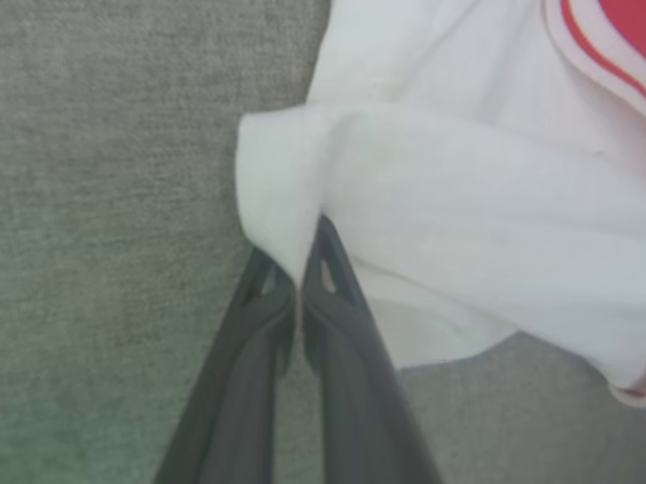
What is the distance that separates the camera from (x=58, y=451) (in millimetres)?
96

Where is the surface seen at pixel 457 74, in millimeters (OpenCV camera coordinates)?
(29, -36, 102)

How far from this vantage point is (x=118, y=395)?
0.322 feet

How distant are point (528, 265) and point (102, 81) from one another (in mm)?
99

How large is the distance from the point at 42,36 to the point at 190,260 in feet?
0.162

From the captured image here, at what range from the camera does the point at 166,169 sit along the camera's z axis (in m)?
0.093

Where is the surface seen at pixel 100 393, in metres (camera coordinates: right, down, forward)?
(-0.044, 0.030, 0.097)

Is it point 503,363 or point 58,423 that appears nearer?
point 58,423

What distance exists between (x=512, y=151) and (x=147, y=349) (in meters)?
0.087

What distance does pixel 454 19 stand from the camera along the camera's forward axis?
10.2 centimetres

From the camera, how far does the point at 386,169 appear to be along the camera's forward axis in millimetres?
98

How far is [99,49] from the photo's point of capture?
8.6 cm

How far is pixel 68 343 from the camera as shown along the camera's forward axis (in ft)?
0.307

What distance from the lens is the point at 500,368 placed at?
12.8cm

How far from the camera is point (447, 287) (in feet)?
0.367

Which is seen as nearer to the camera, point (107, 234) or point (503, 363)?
point (107, 234)

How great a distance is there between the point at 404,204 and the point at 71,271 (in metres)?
0.067

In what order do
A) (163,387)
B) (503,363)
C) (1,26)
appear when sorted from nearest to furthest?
(1,26) → (163,387) → (503,363)

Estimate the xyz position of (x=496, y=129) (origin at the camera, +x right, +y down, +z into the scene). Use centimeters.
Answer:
(3.8, -2.5, 10.5)

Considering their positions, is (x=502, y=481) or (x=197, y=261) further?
(x=502, y=481)

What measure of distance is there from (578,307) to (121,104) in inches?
4.46

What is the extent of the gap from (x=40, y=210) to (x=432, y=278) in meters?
0.081

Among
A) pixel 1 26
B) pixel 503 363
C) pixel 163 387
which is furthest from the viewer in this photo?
pixel 503 363
